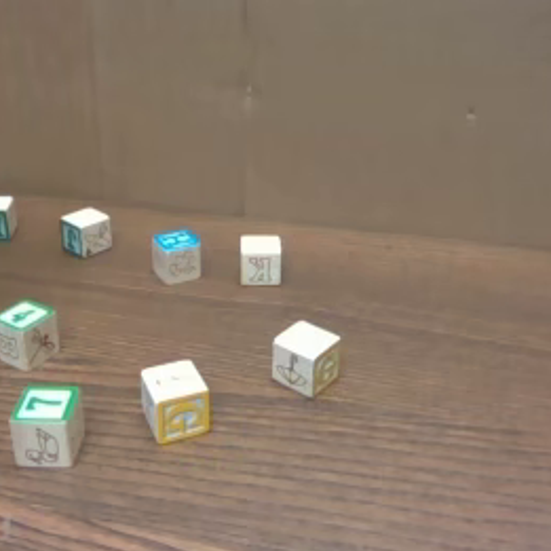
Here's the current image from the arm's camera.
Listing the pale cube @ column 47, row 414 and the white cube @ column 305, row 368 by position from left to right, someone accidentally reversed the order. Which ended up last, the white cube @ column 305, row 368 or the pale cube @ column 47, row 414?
the pale cube
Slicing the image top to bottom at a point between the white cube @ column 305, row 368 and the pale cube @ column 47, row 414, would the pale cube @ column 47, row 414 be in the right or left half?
left
